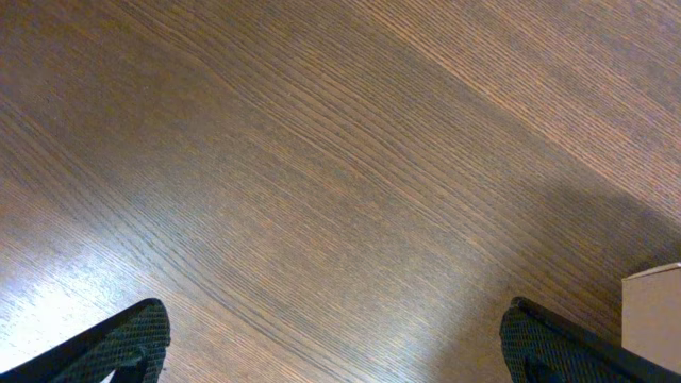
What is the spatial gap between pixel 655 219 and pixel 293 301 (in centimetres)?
30.3

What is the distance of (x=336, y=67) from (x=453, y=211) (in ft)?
0.493

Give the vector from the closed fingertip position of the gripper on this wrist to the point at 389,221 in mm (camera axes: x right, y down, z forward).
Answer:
(40, -10, 192)

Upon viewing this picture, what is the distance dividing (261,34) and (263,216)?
0.149 metres

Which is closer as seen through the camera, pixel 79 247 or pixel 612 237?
pixel 612 237

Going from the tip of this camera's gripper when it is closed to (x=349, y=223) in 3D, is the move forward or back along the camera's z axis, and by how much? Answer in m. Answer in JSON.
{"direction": "forward", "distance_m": 0.194}

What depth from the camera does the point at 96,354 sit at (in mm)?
68

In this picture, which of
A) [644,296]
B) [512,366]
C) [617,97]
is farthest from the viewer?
[617,97]

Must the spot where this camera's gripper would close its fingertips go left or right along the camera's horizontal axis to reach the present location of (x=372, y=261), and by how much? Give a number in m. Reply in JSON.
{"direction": "right", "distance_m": 0.027}

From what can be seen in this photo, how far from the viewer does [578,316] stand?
284mm

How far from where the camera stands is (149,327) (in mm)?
86

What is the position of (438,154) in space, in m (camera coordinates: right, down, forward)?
(0.078, -0.031, 0.279)

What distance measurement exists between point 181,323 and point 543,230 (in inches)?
12.66

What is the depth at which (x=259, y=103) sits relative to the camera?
28.5 cm

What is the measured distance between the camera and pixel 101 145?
29.7cm

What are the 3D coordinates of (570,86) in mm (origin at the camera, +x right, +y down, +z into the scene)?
(178, -83, 267)

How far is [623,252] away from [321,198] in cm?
24.9

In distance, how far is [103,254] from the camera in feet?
1.007

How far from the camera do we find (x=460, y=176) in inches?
10.99

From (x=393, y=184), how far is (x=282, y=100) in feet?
0.373

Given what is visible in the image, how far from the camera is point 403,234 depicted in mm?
287

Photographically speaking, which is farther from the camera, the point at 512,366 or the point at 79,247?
the point at 79,247

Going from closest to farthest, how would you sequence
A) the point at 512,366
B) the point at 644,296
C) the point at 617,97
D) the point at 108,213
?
the point at 512,366, the point at 644,296, the point at 617,97, the point at 108,213

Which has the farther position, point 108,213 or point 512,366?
point 108,213

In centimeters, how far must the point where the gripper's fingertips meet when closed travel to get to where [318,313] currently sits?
21.6

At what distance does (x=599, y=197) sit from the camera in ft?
0.897

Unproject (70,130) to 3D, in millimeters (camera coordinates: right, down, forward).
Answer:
(-237, -54, 298)
